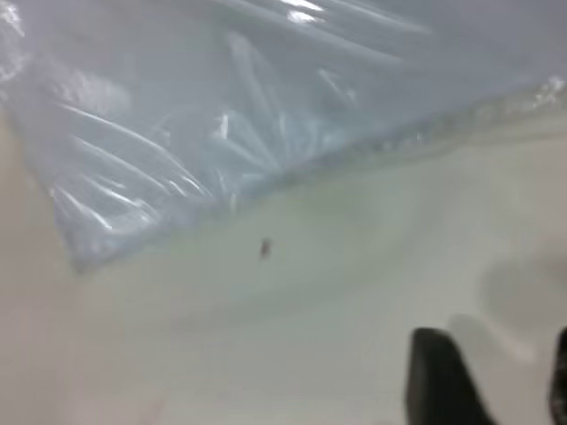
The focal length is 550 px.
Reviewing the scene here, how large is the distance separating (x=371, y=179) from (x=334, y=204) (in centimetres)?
1.7

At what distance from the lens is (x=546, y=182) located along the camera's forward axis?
18.9 cm

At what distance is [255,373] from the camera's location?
21.5cm

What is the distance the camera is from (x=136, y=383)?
9.03 inches

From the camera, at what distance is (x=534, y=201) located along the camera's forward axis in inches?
7.46

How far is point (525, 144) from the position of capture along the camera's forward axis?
7.61 inches

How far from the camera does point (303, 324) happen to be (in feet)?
0.691

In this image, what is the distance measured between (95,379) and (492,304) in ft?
0.533

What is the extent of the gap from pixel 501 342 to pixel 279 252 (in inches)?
3.34

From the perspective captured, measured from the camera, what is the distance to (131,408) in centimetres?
22.9

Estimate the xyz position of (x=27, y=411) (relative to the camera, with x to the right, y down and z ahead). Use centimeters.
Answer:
(-11.3, 8.8, 24.5)

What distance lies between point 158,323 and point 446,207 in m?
0.124

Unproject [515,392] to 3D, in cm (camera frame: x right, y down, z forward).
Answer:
(7.8, 6.1, 18.8)

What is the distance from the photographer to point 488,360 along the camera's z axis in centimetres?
19.1

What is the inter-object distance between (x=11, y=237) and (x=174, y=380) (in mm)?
105

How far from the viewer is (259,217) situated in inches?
8.62

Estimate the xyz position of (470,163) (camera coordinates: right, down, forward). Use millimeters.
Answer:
(66, -17, 197)

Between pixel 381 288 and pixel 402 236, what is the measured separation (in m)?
0.021
